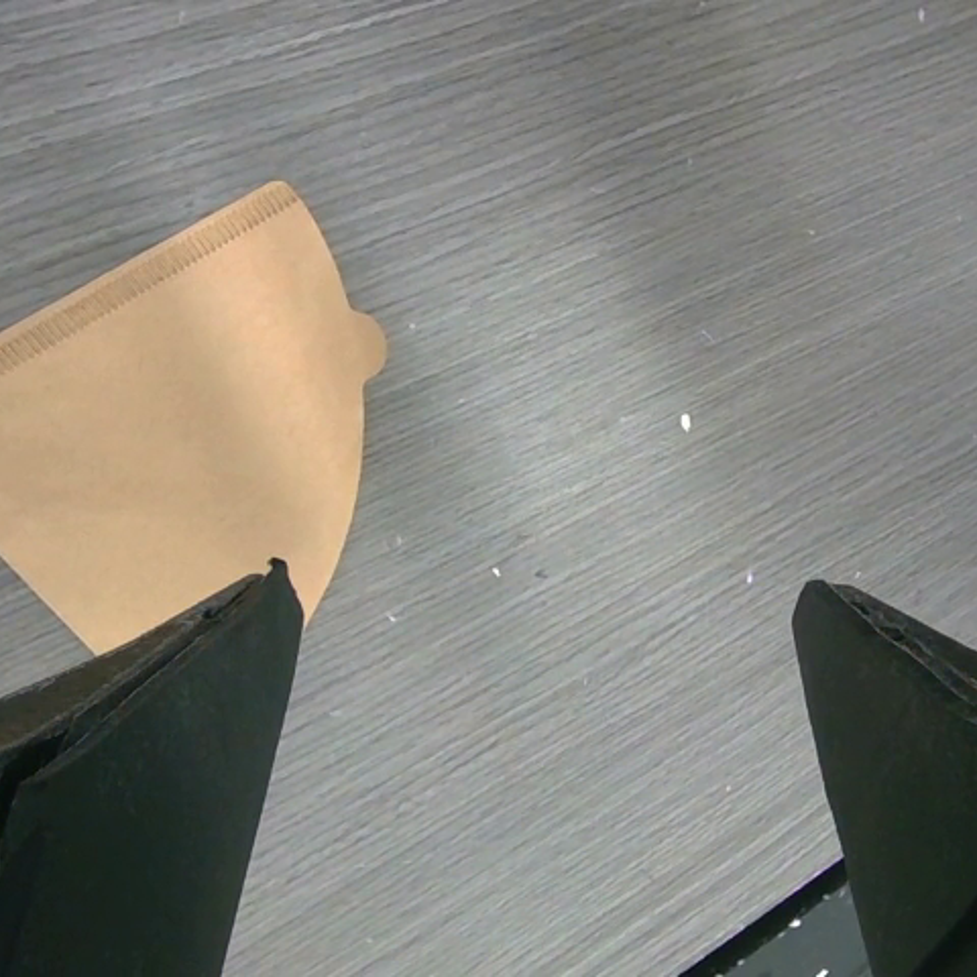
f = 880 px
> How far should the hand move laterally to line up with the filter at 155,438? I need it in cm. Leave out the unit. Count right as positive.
-10.5
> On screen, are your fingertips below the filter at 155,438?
yes
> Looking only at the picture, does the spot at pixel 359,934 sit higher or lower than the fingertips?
lower
